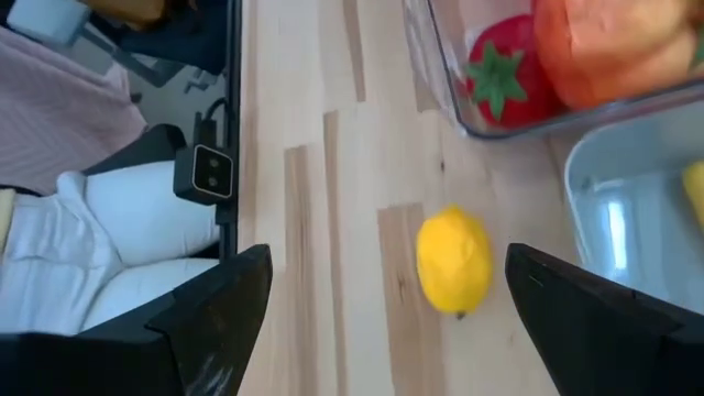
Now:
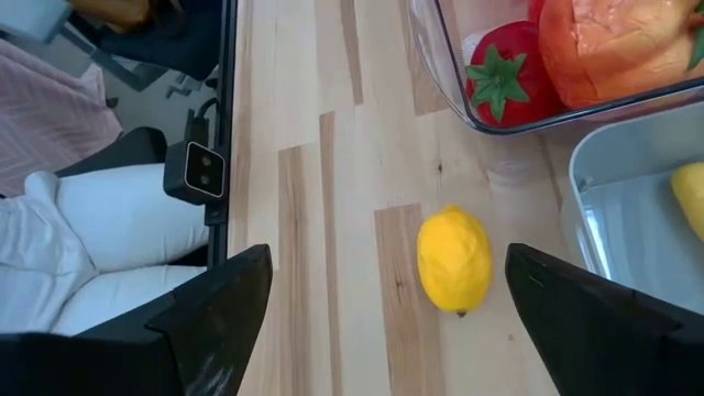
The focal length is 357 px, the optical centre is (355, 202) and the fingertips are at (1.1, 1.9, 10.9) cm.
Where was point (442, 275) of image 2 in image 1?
[441, 278]
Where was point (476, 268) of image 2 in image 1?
[475, 270]
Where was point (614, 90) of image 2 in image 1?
[611, 90]
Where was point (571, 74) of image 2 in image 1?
[566, 73]
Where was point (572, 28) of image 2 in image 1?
[565, 26]
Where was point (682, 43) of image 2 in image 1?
[683, 40]
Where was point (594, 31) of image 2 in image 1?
[588, 29]
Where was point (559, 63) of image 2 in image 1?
[554, 62]
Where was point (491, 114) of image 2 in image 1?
[490, 114]
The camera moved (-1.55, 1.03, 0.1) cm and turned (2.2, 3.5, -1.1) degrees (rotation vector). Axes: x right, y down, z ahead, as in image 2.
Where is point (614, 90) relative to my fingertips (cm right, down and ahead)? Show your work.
In image 1: (611, 90)
Lens distortion: small
With the camera's turn undone = (611, 90) rotated by (-2.2, -3.5, 1.1) degrees = (579, 114)
Parallax in x = 579 - 614 = -35 px
Pixels from centre = 579 - 355 = 224 px
Depth = (focal length * move right - pixels from centre * move ahead) / parallax = (357 * (-1.55) - 224 * 0.1) / (-35) = (-553.35 - 22.4) / (-35) = -575.75 / (-35) = 16.4 cm
Right of the camera = (x - centre x) * depth / focal length = (614 - 355) * 16.4 / 357 = 11.9 cm
Down from the camera = (y - centre y) * depth / focal length = (90 - 202) * 16.4 / 357 = -5.1 cm
Offset = (right, down, depth) - fingertips = (11.9, -5.1, 16.4) - (1.1, 1.9, 10.9) = (10.8, -7.0, 5.5) cm
If I closed now, would that point be between the fingertips? no
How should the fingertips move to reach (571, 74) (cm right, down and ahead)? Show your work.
In image 1: (566, 73)
Lens distortion: small
With the camera's turn undone = (566, 73) rotated by (-2.2, -3.5, 1.1) degrees = (537, 96)
Parallax in x = 537 - 571 = -34 px
Pixels from centre = 537 - 355 = 182 px
Depth = (focal length * move right - pixels from centre * move ahead) / parallax = (357 * (-1.55) - 182 * 0.1) / (-34) = (-553.35 - 18.2) / (-34) = -571.55 / (-34) = 16.8 cm
Right of the camera ≈ 10.3 cm
Down from the camera ≈ -6.1 cm
Offset = (right, down, depth) - fingertips = (10.3, -6.1, 16.8) - (1.1, 1.9, 10.9) = (9.2, -8.0, 5.9) cm
If I closed now, would that point be between the fingertips? no
